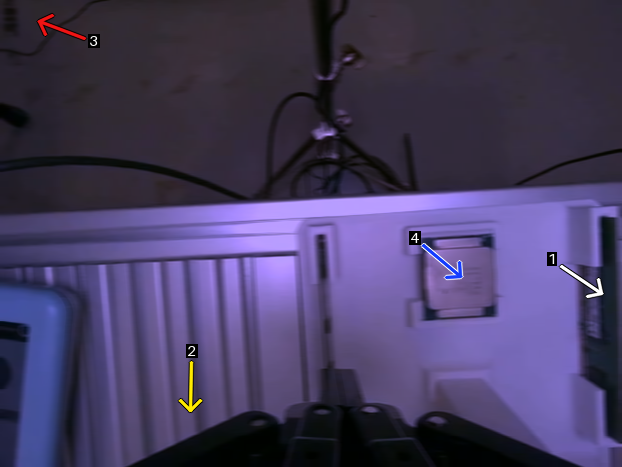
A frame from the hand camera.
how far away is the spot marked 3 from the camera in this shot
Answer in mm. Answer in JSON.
{"answer_mm": 1131}
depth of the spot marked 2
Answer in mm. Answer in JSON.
{"answer_mm": 272}
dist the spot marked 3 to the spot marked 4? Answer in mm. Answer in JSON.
{"answer_mm": 1436}
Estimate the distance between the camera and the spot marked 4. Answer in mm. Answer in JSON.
{"answer_mm": 237}
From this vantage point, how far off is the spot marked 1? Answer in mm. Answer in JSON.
{"answer_mm": 228}
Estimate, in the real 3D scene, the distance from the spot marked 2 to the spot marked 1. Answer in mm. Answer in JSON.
{"answer_mm": 279}
